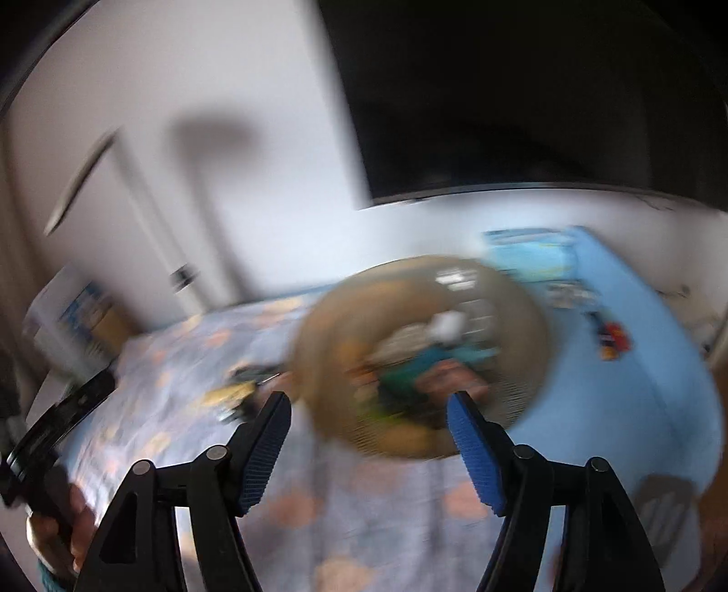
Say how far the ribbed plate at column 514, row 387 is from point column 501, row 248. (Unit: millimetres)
Approximately 248mm.
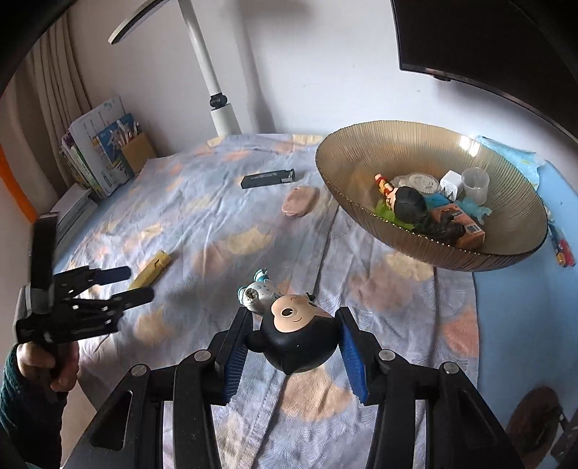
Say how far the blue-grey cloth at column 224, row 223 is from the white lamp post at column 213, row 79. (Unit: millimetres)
Approximately 307mm.
